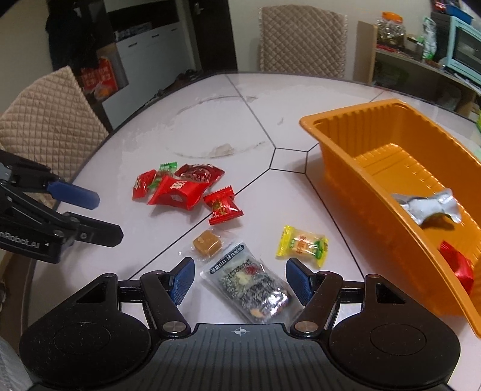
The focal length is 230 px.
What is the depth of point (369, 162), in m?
0.261
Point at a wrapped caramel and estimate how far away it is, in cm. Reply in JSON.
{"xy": [207, 244], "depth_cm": 20.1}
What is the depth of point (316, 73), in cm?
92.5
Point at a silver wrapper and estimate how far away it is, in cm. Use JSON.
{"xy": [430, 206], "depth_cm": 17.6}
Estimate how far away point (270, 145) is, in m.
0.306
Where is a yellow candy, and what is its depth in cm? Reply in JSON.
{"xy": [302, 245], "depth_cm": 19.0}
